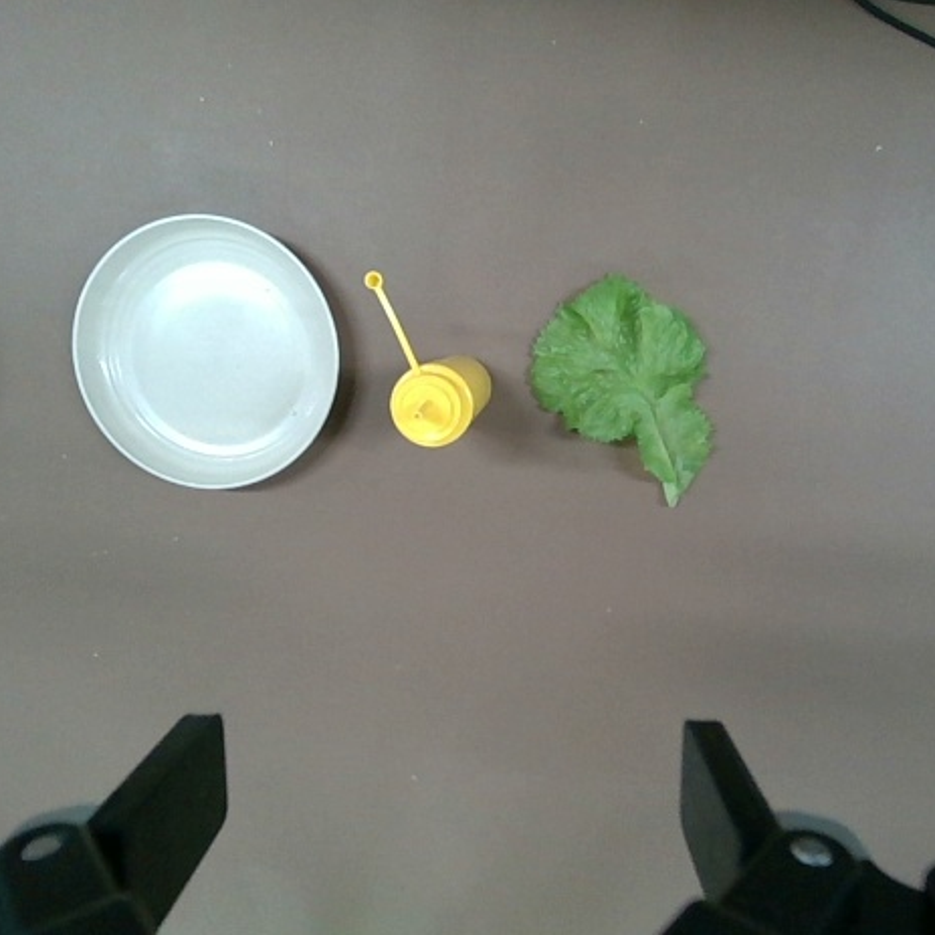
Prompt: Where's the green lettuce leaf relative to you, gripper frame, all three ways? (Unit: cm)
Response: right 9.0; up 7.4; forward 41.1

